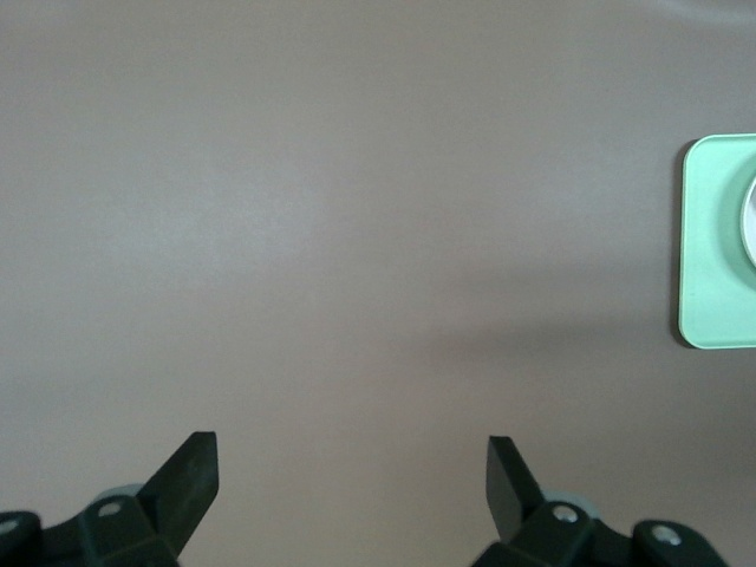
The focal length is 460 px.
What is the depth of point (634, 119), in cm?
56.1
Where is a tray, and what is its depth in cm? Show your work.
Position in the image: (717, 272)
Edges: (717, 135), (717, 347)
Size in the image = 347 − 135 = 212 px
True size ≈ 26.7 cm
Distance from the camera = focal length × true size / size in the image = 460 × 26.7 / 212 = 57.9 cm
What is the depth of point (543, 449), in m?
0.592
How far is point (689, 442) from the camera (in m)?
0.594
